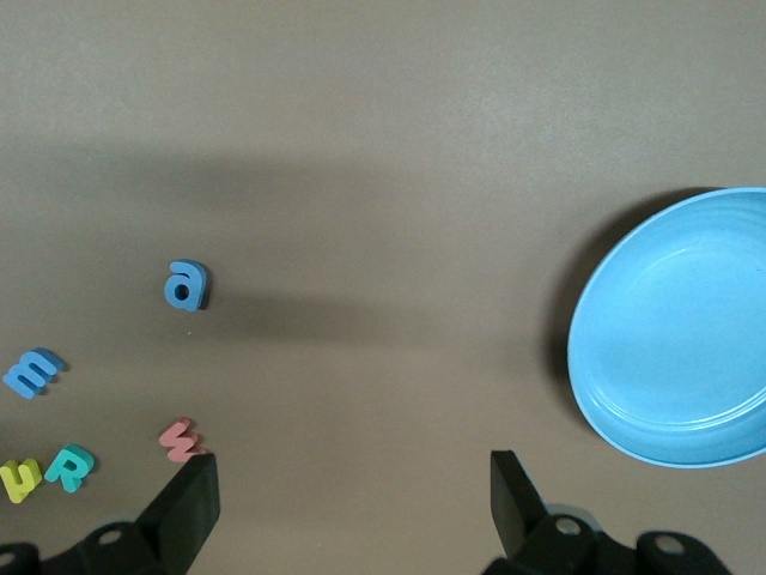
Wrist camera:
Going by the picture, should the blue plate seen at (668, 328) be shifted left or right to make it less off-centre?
Left
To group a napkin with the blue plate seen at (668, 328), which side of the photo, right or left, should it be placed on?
Right
